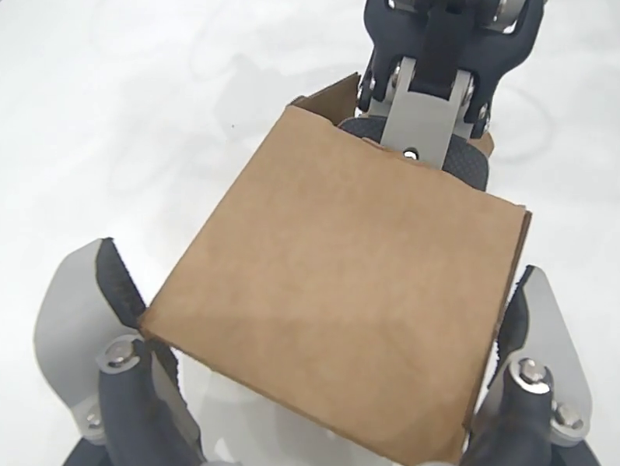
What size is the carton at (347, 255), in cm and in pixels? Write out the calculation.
Actual size ≈ 8.0 cm
Edge pixels: (227, 192), (495, 334)
Size in the image = √((495 - 227)² + (334 - 192)²) = 303 px
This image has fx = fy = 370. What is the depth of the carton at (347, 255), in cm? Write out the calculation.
Distance from the camera = focal length · actual size / size in the image = 370 · 8.0 / 303 = 9.8 cm
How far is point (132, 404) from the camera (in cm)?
7.0
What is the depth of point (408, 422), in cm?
8.3
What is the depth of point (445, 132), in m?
0.112
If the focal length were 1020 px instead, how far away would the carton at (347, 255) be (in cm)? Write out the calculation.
Distance from the camera = focal length · actual size / size in the image = 1020 · 8.0 / 303 = 26.9 cm
